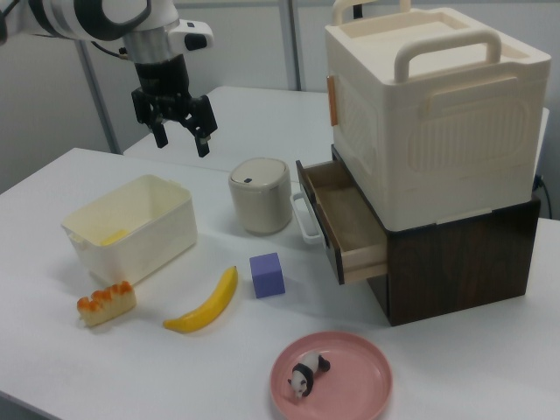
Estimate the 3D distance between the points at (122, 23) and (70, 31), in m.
0.070
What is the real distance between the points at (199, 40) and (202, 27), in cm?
2.5
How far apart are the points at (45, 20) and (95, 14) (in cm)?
8.6
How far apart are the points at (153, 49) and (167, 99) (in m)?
0.095
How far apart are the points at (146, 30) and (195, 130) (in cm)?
16.9
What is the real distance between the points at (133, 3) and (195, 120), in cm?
21.5
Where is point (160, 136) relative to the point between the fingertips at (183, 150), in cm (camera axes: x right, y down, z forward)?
-4.1, -2.3, 0.8
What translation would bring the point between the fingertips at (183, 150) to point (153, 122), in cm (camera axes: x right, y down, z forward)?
-4.4, -4.3, -2.8
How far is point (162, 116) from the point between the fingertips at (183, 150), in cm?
6.9
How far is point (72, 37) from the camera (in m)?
0.705
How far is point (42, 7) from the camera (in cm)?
67.9
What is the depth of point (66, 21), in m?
0.669
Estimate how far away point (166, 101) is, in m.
0.843
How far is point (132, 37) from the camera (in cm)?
75.5
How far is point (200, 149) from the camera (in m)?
0.869
